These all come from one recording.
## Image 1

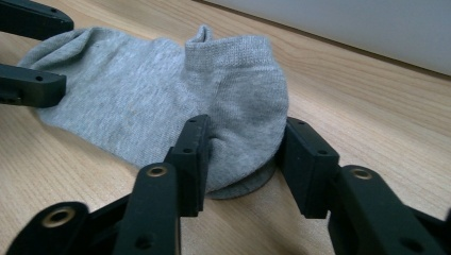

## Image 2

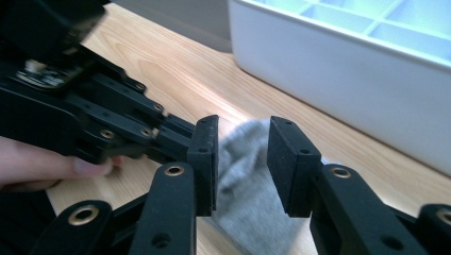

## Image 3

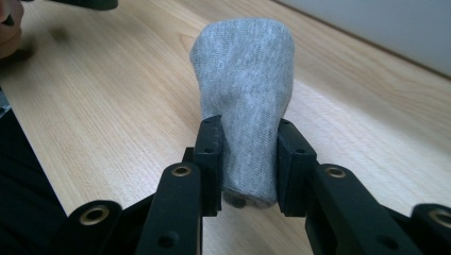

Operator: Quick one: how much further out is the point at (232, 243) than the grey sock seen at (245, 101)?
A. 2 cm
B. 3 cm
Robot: B. 3 cm
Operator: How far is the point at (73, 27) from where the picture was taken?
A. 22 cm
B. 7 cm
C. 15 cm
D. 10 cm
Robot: A. 22 cm
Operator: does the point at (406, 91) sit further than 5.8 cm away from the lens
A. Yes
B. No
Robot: A. Yes
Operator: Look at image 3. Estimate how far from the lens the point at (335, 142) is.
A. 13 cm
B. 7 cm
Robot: A. 13 cm
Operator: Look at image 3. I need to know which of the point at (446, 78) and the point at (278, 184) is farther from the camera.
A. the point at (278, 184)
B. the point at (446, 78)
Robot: B. the point at (446, 78)
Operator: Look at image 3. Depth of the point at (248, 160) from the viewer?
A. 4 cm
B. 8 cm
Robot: B. 8 cm
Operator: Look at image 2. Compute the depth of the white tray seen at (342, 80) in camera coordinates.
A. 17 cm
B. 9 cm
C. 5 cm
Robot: A. 17 cm
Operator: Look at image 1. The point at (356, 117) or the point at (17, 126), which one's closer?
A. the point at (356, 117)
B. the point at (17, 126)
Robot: A. the point at (356, 117)
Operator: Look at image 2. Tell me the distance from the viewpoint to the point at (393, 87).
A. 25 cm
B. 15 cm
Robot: B. 15 cm
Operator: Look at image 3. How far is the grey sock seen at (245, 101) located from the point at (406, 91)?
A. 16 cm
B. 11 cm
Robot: B. 11 cm
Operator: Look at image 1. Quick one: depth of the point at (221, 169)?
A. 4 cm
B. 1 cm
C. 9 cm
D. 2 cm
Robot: C. 9 cm
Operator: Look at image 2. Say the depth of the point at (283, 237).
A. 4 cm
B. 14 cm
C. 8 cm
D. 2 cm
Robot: B. 14 cm
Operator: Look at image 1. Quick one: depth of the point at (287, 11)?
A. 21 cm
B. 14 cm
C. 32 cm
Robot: B. 14 cm
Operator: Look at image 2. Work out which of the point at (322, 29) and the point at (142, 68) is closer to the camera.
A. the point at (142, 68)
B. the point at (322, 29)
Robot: B. the point at (322, 29)
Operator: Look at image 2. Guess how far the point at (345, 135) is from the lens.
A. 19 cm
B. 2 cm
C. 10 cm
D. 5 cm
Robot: A. 19 cm
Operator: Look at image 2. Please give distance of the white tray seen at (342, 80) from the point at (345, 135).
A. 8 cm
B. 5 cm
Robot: B. 5 cm
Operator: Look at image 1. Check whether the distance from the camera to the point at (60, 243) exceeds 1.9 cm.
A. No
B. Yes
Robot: B. Yes
